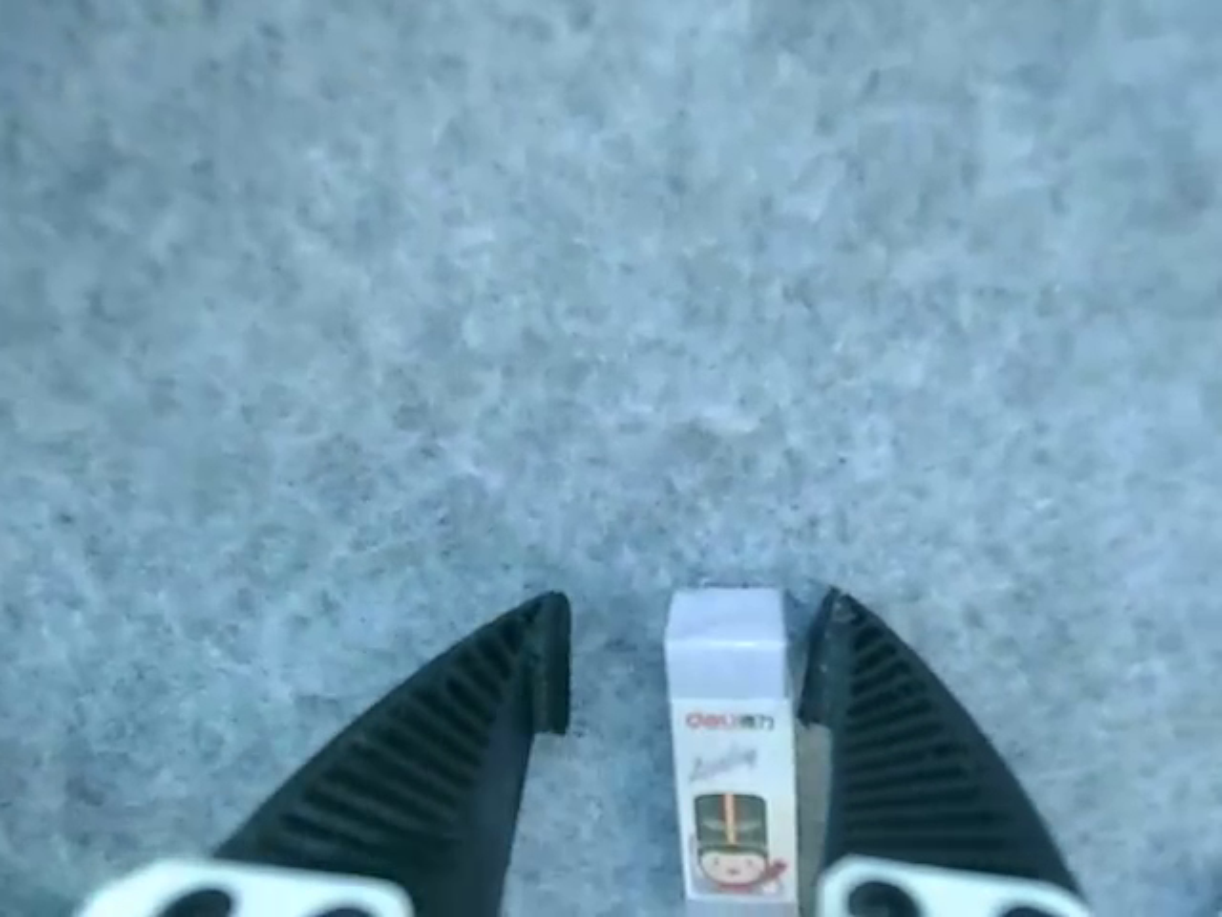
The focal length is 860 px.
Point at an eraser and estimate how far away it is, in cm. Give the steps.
Location: (730, 742)
Opposite edges: (672, 750), (794, 741)
Size in the image = sqrt((794 - 672)**2 + (750 - 741)**2) = 122 px
Real size ~ 1.5 cm
Distance from the camera = focal length * real size / size in the image = 860 * 1.5 / 122 = 10.6 cm
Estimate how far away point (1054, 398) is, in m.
0.108
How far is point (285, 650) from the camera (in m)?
0.135
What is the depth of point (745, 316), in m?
0.109
